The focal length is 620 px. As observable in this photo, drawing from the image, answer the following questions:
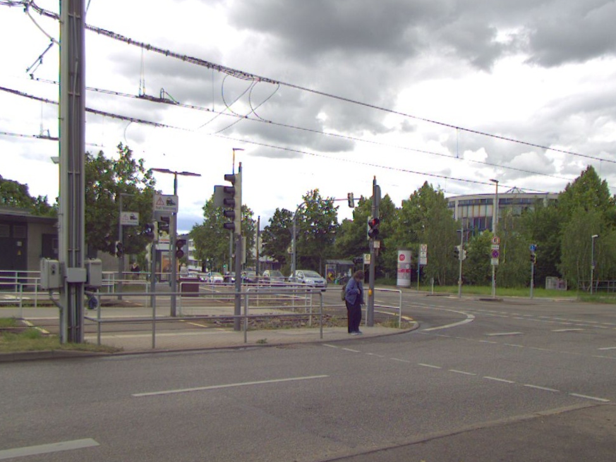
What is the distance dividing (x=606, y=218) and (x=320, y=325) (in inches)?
2363

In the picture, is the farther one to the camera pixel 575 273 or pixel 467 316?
pixel 575 273

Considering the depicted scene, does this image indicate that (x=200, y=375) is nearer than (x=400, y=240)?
Yes

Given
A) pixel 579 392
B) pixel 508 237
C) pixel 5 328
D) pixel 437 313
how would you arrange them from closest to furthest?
pixel 579 392
pixel 5 328
pixel 437 313
pixel 508 237

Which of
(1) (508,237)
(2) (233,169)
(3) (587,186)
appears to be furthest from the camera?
(3) (587,186)

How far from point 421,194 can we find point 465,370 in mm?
68222

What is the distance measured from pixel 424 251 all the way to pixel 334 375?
183ft

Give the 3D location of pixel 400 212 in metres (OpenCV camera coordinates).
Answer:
(11.34, -2.11, 78.35)

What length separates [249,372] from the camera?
8.53 meters

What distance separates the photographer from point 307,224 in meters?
77.9

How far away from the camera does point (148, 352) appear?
10101 mm

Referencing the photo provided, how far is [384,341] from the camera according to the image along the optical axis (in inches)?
503

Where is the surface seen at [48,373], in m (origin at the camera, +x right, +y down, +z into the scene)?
(-3.48, 1.84, 8.05)

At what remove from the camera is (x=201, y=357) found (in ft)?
32.5

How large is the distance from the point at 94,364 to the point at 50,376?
3.98 ft

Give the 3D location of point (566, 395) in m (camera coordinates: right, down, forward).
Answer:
(3.10, 1.92, 7.60)

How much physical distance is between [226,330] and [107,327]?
2866 millimetres

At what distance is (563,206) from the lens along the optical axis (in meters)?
66.6

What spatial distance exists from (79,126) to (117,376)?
4.95 m

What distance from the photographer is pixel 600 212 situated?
218 feet

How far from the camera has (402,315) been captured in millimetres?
20330

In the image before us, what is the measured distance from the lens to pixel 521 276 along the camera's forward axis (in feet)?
188

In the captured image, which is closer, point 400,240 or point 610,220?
point 610,220
